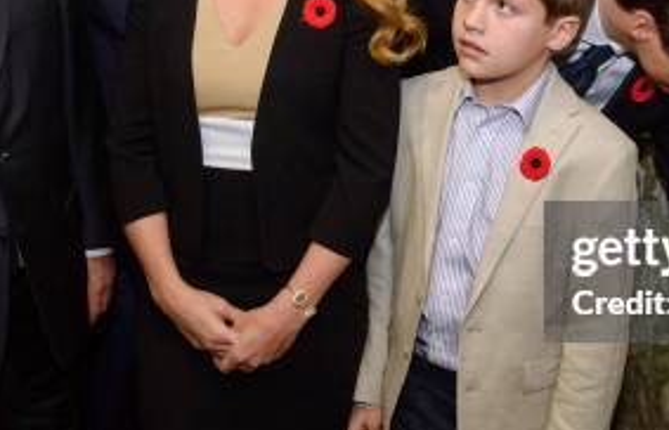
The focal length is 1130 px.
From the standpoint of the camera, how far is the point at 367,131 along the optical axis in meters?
2.08

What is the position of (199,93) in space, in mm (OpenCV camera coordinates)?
(-246, -224, 2091)

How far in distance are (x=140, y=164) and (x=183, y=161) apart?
14cm

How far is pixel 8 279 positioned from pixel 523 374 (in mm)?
977

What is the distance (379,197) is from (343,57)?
0.27 meters

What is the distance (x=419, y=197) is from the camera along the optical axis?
2.11 metres

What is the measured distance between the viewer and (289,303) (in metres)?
2.11

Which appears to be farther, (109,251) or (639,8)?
(109,251)

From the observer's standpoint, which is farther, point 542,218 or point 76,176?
point 76,176

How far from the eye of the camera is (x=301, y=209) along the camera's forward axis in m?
2.12

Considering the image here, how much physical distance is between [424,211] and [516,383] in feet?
1.16

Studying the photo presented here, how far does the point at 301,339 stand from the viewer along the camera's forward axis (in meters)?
2.20

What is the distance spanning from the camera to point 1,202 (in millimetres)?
2151

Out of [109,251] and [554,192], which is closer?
[554,192]

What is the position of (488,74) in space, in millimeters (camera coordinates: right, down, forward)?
(272, -249, 1986)

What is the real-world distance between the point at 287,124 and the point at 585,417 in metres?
0.76

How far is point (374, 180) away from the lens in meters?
2.09

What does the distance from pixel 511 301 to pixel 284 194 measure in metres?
0.46

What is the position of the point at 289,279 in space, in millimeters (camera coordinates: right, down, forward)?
(-83, 120, 2147)

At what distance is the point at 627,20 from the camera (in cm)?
211

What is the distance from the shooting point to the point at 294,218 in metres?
2.12
